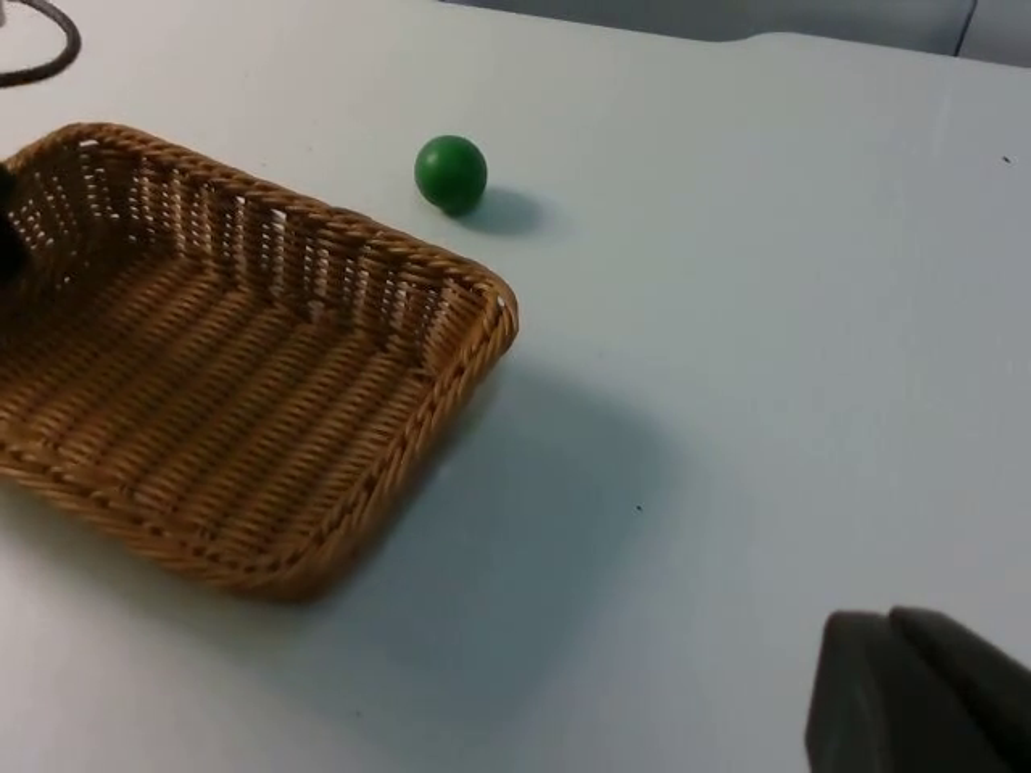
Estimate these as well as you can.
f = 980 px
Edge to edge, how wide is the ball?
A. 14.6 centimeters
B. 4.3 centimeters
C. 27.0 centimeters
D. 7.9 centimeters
B
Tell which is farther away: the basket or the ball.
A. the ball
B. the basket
A
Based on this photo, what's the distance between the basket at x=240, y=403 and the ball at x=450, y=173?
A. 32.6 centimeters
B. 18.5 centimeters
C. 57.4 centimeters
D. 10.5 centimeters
B
